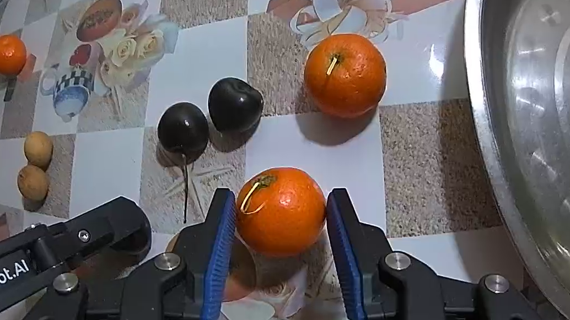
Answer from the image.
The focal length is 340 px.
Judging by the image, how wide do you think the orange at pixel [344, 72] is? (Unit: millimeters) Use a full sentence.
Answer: The real width of the orange at pixel [344, 72] is roughly 34 mm.
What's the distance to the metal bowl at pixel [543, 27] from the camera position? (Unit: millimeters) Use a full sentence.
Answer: The estimated depth of the metal bowl at pixel [543, 27] from the camera is 136 mm.
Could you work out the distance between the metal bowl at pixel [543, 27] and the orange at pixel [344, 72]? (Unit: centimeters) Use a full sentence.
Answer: The direct distance between the metal bowl at pixel [543, 27] and the orange at pixel [344, 72] works out to 12.0 cm.
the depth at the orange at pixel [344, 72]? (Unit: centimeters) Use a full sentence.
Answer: Seen from the camera, the orange at pixel [344, 72] lies at a depth of 13.3 cm.
